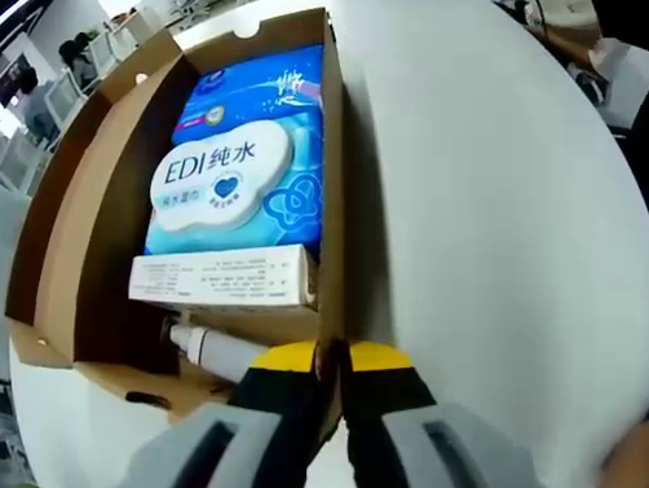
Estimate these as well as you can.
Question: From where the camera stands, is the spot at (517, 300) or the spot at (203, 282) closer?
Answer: the spot at (203, 282)

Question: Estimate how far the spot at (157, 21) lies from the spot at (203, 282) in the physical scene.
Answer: Best guess: 4751 mm.

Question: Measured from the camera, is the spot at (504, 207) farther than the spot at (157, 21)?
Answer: nope

